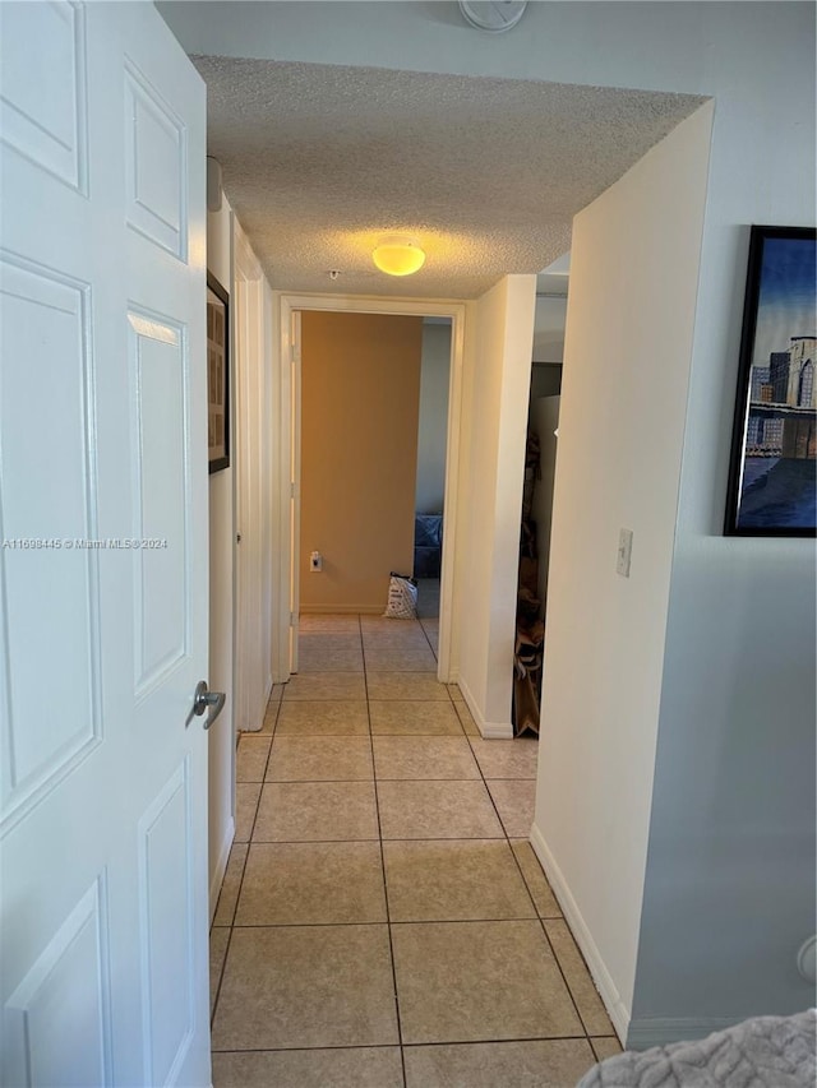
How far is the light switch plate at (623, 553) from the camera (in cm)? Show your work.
Edges: (626, 529), (622, 577)
Real span ≈ 12.2 cm
Apparent span = sqrt((626 - 622)^2 + (577 - 529)^2) = 48 px
Focal length ≈ 660 px
Depth = focal length * real span / apparent span = 660 * 12.2 / 48 = 167.7 cm
